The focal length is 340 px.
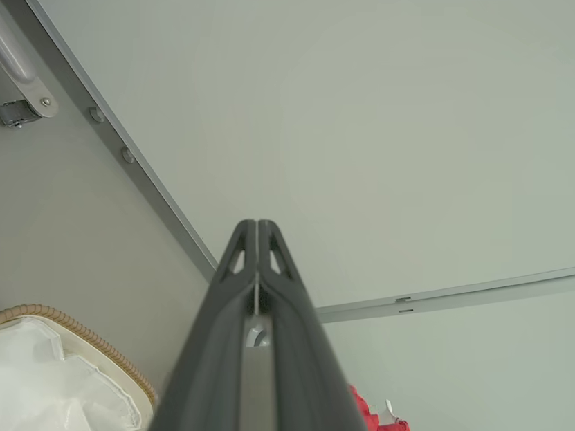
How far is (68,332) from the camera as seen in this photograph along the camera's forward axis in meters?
0.37

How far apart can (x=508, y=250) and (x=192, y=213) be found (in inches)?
27.00

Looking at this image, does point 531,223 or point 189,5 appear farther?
point 531,223

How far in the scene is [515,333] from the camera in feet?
3.03

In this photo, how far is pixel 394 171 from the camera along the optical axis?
657 mm

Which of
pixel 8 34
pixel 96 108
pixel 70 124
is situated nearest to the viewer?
pixel 8 34

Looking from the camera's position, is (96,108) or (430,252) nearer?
(96,108)

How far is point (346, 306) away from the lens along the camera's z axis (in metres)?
0.93

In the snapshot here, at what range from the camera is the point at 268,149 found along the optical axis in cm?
64.2

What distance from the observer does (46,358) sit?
14.74 inches

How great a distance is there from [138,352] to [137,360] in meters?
0.01

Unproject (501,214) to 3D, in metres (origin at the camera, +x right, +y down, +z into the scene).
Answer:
(0.413, -0.003, 0.698)

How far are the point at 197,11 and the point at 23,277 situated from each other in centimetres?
48.3

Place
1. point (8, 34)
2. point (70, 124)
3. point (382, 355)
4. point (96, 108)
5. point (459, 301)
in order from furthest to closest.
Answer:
point (382, 355) > point (459, 301) > point (96, 108) > point (70, 124) > point (8, 34)

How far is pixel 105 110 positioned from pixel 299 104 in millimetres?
368

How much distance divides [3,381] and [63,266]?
0.694 ft

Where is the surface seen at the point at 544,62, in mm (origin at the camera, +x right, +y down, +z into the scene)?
(373, -222, 515)

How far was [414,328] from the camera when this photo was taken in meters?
0.95

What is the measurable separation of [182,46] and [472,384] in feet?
4.02

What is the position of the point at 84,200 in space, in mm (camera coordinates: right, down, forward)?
(-381, -28, 593)

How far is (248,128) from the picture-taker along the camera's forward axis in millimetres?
616

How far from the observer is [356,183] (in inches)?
26.78

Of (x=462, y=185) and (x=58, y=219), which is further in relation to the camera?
(x=462, y=185)
